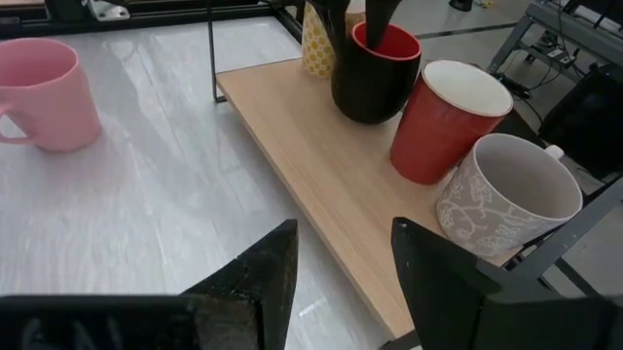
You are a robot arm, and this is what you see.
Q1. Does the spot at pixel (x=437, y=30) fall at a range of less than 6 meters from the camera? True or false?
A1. true

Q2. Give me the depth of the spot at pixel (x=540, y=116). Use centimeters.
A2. about 218.1 centimeters

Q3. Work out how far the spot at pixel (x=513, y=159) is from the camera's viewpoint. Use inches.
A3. about 12.3 inches

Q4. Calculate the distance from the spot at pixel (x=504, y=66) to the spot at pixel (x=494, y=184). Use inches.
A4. about 106.4 inches

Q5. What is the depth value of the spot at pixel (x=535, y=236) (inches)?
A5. about 10.7 inches

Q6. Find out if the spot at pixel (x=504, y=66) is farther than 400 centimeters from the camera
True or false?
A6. false

